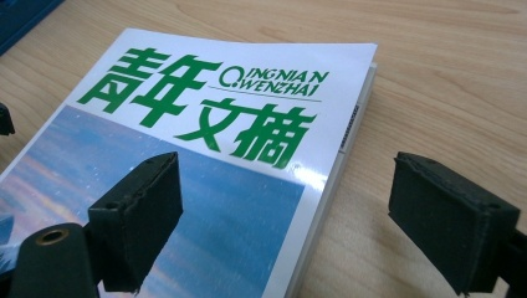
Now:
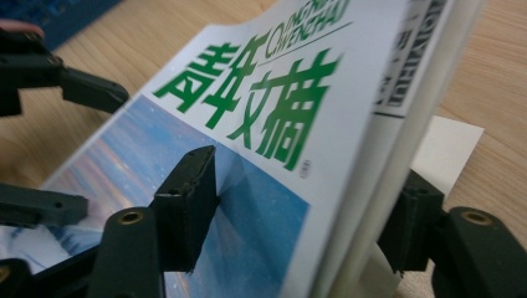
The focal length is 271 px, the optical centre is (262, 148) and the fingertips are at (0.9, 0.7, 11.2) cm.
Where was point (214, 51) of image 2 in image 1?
[137, 54]
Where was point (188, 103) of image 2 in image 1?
[115, 104]
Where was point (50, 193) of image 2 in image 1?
out of view
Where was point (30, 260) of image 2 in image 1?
out of view
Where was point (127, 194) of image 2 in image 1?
[58, 199]
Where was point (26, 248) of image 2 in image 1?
out of view
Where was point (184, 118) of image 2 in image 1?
[113, 118]
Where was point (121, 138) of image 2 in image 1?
[48, 149]
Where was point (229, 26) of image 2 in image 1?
[150, 31]
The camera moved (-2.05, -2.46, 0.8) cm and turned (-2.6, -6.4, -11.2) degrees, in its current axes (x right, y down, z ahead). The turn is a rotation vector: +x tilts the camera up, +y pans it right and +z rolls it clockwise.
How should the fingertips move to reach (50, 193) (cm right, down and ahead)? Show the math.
In image 1: out of view, so can't triangulate
Estimated depth ~ 13.0 cm
Right of the camera = (x - centre x) * depth / focal length = (50 - 262) * 13.0 / 271 = -10.2 cm
Down from the camera = (y - centre y) * depth / focal length = (193 - 148) * 13.0 / 271 = 2.2 cm
From the fingertips = (right, down, depth) - fingertips = (-10.2, 2.2, 13.0) - (0.9, 0.7, 11.2) = (-11.1, 1.5, 1.8) cm
Between the fingers? no
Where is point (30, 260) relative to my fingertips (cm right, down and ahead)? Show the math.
In image 1: out of view, so can't triangulate
Estimated depth ~ 14.3 cm
Right of the camera ~ -12.4 cm
Down from the camera ~ 5.9 cm
From the fingertips = (right, down, depth) - fingertips = (-12.4, 5.9, 14.3) - (0.9, 0.7, 11.2) = (-13.3, 5.2, 3.1) cm
Between the fingers? no
